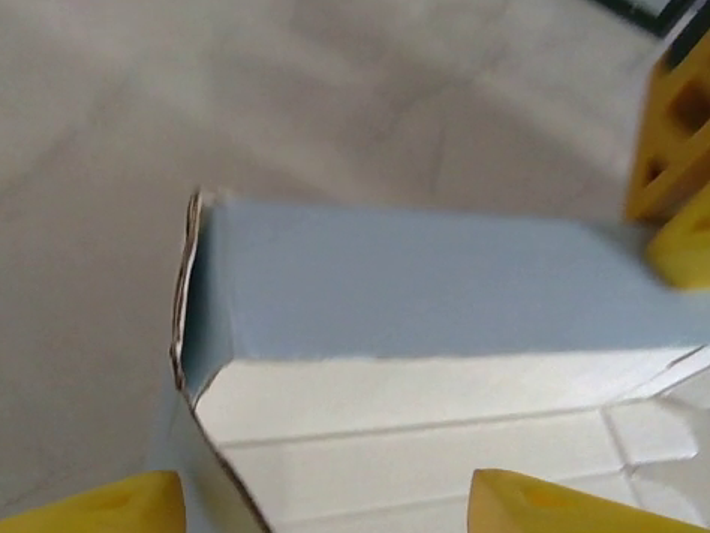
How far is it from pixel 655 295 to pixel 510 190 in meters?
0.23

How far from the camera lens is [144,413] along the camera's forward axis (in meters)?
0.20

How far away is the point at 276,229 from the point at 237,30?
29.4 cm

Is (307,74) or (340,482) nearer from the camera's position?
(340,482)

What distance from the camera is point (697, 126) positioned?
132 mm

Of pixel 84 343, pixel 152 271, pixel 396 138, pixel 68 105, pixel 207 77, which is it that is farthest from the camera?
pixel 396 138

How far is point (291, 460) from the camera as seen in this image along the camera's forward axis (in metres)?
0.21

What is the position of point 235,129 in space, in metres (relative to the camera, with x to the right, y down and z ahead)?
(-0.061, -0.070, 0.300)

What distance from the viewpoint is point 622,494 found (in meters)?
0.25

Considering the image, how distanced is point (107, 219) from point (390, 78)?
0.686 feet

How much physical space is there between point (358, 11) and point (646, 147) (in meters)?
0.32

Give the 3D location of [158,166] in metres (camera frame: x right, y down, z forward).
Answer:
(-0.091, -0.046, 0.268)

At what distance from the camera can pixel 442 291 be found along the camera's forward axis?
0.11 metres

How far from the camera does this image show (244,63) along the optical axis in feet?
1.10

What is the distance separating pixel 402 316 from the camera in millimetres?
100

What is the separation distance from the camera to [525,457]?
242 mm

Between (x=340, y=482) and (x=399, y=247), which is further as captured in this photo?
(x=340, y=482)

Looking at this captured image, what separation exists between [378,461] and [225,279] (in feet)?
0.49

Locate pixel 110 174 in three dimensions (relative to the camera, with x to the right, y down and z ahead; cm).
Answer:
(-10.9, -4.1, 25.6)

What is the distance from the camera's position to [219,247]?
0.09 m

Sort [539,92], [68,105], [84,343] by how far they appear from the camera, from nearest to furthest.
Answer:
[84,343] → [68,105] → [539,92]

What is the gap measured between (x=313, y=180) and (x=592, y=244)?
188mm

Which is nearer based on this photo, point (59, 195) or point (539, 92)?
point (59, 195)
